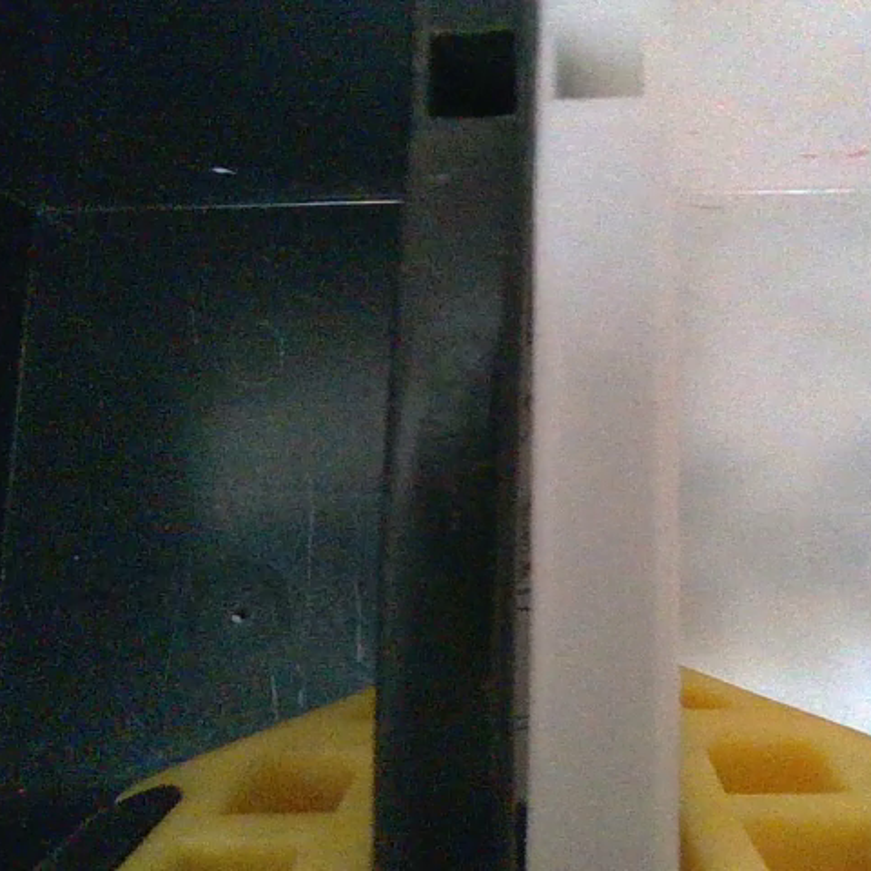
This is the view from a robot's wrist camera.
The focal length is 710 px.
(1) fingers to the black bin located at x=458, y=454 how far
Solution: Distance is 53 mm.
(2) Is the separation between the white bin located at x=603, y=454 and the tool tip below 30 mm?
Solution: no
